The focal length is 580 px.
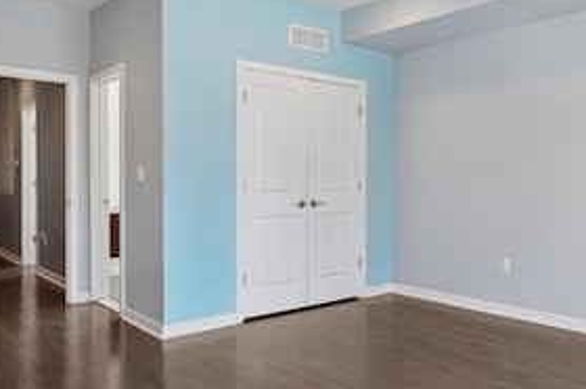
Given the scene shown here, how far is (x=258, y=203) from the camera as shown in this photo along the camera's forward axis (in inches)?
204

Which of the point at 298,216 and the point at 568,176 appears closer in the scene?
the point at 568,176

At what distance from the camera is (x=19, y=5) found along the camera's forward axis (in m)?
5.78

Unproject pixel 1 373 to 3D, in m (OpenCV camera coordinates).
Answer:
(-1.70, 1.08, 4.09)

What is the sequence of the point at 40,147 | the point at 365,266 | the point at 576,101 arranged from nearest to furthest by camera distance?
the point at 576,101 → the point at 365,266 → the point at 40,147

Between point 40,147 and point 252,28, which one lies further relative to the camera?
point 40,147

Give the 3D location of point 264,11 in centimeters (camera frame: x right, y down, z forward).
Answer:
(-20, -157, 510)

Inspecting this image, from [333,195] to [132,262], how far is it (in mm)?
1803

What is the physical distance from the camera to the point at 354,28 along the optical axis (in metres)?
5.40

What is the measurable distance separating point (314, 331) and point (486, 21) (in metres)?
2.88

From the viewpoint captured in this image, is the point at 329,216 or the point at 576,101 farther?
the point at 329,216

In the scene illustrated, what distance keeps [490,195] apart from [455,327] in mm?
1210

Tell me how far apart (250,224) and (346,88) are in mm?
1639

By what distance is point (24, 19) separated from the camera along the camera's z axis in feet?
19.0

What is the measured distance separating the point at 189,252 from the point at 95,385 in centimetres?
131

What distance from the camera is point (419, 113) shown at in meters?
5.67

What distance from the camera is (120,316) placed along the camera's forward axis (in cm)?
550

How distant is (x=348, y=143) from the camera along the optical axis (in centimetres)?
572

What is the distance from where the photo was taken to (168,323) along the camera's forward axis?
15.5 feet

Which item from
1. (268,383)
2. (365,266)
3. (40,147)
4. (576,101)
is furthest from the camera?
(40,147)

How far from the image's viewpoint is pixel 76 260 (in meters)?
6.18

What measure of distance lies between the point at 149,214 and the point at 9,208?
5.35 m

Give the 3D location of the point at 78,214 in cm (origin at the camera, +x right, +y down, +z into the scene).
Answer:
(-194, 17, 616)
